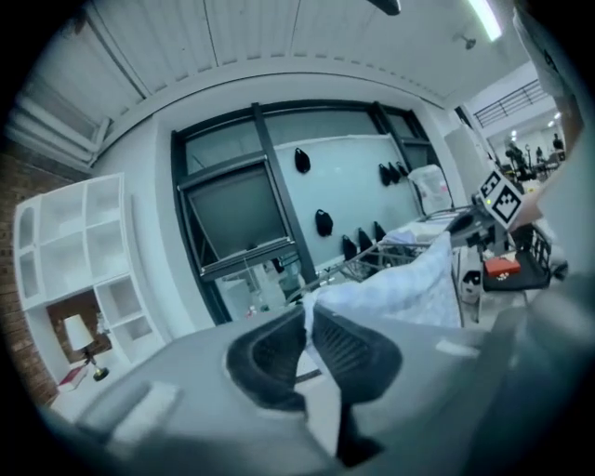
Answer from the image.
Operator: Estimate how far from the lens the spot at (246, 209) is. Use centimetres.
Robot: Close to 123.3 centimetres.
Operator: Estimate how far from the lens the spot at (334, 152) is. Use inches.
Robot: 52.8 inches or so.
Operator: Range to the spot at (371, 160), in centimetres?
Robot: I'd estimate 142.8 centimetres.
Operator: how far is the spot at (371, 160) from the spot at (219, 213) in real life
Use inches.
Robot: Best guess: 67.7 inches.
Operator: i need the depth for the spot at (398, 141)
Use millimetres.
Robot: Roughly 1437 millimetres from the viewpoint.
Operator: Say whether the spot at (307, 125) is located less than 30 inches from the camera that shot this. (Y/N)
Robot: N.
